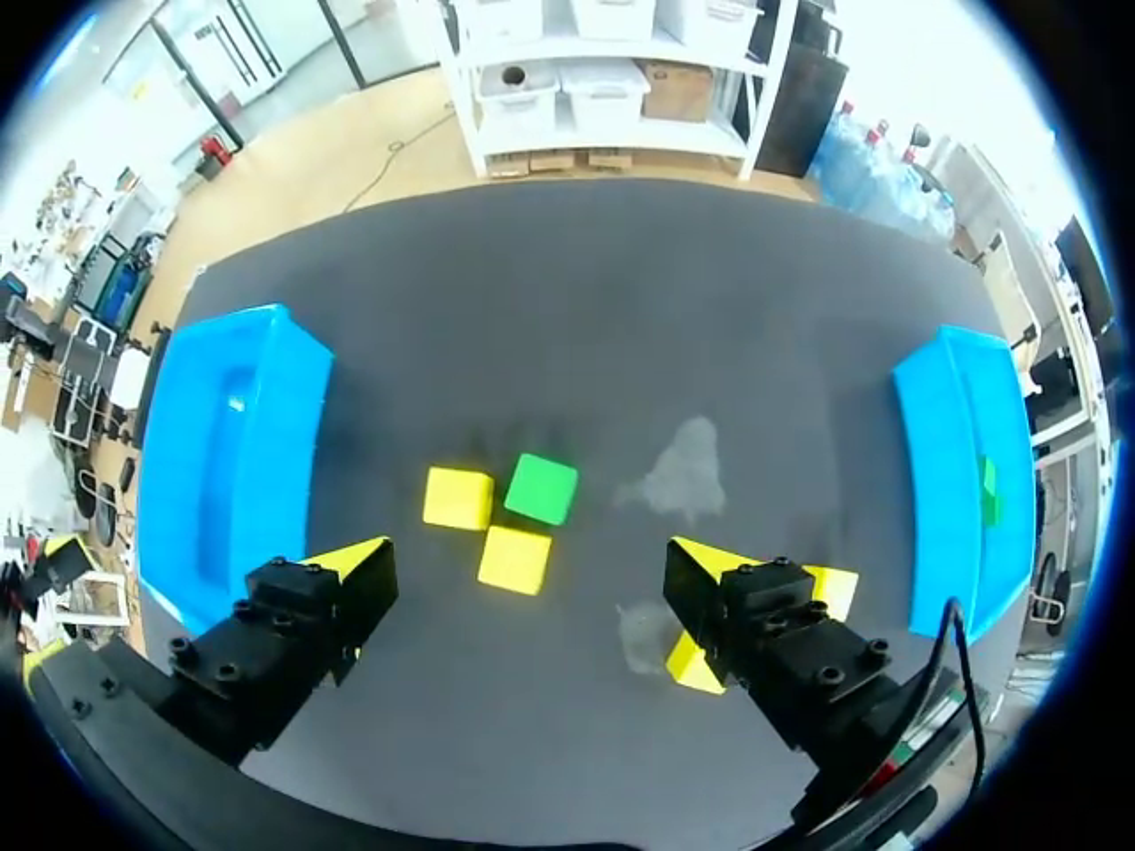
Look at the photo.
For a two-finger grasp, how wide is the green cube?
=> 33 mm
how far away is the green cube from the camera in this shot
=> 183 mm
